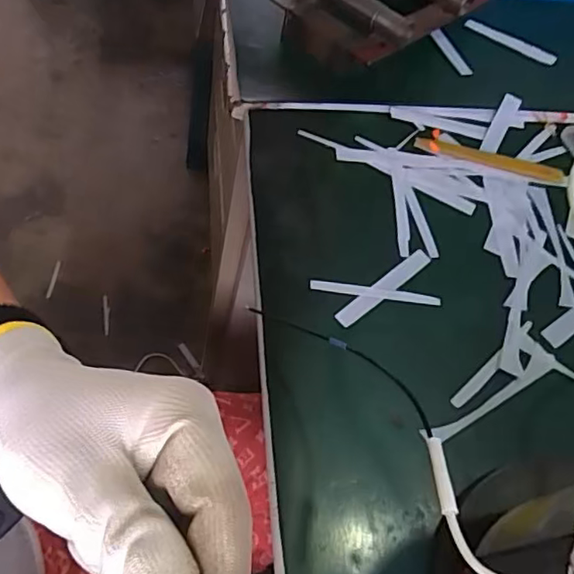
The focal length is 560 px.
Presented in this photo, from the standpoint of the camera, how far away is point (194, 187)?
4.593 feet

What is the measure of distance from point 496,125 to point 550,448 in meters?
0.297

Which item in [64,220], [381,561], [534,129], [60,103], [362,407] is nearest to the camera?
[381,561]

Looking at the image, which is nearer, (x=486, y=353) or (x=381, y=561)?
(x=381, y=561)

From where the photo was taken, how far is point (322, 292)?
0.429 m

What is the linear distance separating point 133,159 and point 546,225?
1.183m

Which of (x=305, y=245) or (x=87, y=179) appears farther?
(x=87, y=179)

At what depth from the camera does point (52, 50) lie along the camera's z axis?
5.496ft

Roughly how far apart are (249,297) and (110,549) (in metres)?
0.677

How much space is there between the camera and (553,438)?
1.328 ft

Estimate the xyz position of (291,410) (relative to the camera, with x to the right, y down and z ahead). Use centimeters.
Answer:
(0.0, 8.7, 41.0)

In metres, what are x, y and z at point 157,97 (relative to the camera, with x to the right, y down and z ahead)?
(-0.392, -0.570, 1.603)

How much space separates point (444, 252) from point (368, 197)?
2.94 inches

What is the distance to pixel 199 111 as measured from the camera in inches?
60.75

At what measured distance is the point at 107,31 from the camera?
67.44 inches

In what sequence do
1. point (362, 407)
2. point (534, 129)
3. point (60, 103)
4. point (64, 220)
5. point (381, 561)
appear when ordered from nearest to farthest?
1. point (381, 561)
2. point (362, 407)
3. point (534, 129)
4. point (64, 220)
5. point (60, 103)

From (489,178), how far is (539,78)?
0.156 metres

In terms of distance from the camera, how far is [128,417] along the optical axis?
0.186 meters

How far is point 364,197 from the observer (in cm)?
48.0

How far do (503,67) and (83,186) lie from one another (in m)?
1.104

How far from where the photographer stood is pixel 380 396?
1.333ft

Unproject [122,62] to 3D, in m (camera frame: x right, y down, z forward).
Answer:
(-0.521, -0.706, 1.660)
